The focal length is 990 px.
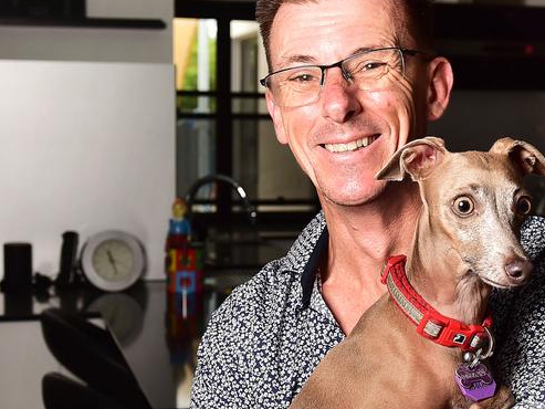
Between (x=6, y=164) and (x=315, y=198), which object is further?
(x=315, y=198)

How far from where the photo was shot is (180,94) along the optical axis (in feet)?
18.5

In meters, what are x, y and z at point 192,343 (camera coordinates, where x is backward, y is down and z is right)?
(-2.68, 0.38, -0.22)

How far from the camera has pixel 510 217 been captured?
94 centimetres

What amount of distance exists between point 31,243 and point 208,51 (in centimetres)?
200

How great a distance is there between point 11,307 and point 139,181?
2.66 feet

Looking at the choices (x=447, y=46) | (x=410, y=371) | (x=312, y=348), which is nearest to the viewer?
(x=410, y=371)

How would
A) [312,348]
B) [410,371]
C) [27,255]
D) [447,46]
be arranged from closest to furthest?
[410,371]
[312,348]
[27,255]
[447,46]

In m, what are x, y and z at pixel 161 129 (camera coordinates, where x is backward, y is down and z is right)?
(-4.08, -0.31, -0.46)

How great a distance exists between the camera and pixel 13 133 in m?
3.97

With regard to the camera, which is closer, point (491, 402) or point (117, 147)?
point (491, 402)

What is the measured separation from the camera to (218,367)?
1.40 metres

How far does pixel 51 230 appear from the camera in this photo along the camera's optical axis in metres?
4.03

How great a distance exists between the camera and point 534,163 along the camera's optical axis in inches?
40.2

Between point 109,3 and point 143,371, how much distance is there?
2.26 metres

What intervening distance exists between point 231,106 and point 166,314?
2.58 m

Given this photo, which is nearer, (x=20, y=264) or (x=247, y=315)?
(x=247, y=315)

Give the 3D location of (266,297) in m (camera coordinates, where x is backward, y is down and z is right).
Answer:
(-1.44, 0.14, -0.01)

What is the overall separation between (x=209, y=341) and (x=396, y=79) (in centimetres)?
47

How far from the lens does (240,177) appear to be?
5762mm

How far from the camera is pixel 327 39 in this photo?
1250 mm

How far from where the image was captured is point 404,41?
129cm

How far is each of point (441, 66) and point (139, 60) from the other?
9.98 ft
